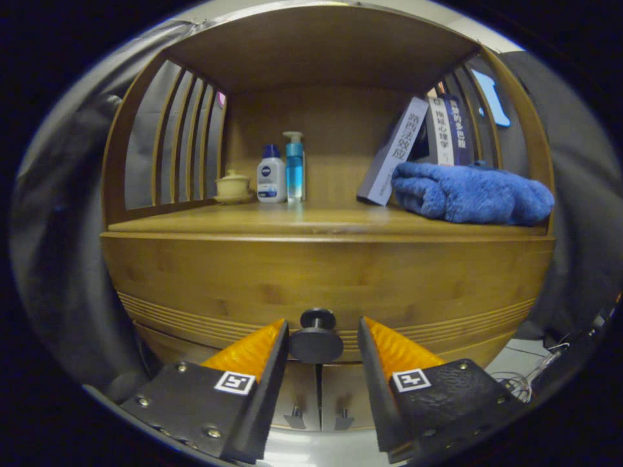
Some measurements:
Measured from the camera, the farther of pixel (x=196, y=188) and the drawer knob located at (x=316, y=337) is pixel (x=196, y=188).
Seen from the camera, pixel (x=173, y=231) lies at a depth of 0.165m.
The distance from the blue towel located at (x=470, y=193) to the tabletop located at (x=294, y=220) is 0.148m.
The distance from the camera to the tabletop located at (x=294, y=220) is 0.168m.
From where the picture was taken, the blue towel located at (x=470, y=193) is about 0.136m away.
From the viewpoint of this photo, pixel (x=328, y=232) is 0.152m away.
